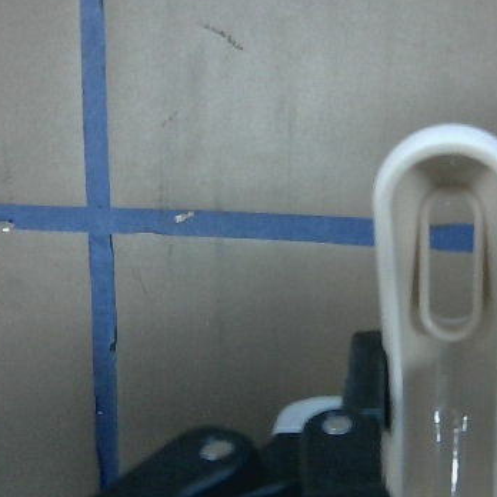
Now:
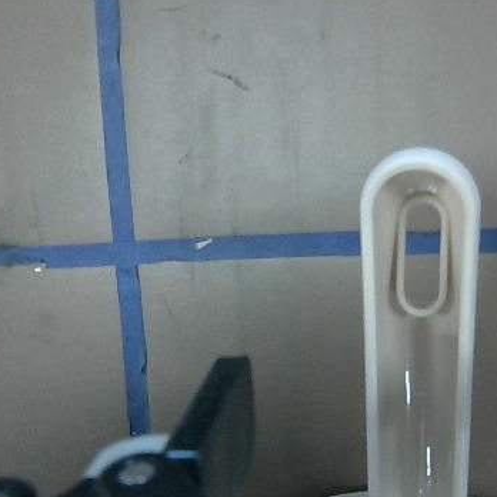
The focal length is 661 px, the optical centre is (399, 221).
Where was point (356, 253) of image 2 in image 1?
[349, 242]
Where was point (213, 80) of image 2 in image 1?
[204, 35]
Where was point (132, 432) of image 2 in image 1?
[97, 411]
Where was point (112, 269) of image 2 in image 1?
[84, 236]
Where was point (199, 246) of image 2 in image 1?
[178, 219]
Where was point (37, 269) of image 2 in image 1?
[5, 229]
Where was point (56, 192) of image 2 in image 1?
[29, 147]
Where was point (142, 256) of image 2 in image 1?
[117, 225]
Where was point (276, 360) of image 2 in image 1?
[254, 351]
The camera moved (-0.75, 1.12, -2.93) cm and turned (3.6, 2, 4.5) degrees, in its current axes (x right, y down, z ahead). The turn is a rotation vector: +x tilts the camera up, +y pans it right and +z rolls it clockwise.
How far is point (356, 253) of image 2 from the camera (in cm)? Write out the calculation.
Match in image 1: (349, 242)
Lens distortion: small
With the camera's turn undone = (349, 242) rotated by (-3.6, -2, -4.5) degrees = (329, 289)
Disparity in y = 289 - 253 = 36 px
Pixels from centre = 289 - 221 = 68 px
Depth = (focal length × move down - pixels from centre × move ahead) / disparity = (661 × 1.12 - 68 × (-2.93)) / 36 = (740.32 - (-199.24)) / 36 = 939.56 / 36 = 26.1 cm
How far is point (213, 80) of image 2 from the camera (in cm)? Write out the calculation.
Match in image 1: (204, 35)
Lens distortion: small
With the camera's turn undone = (204, 35) rotated by (-3.6, -2, -4.5) degrees = (169, 94)
Disparity in x = 169 - 213 = -44 px
Pixels from centre = 169 - 399 = -230 px
Depth = (focal length × move right - pixels from centre × move ahead) / disparity = (661 × (-0.75) - (-230) × (-2.93)) / (-44) = (-495.75 - 673.9) / (-44) = -1169.65 / (-44) = 26.6 cm
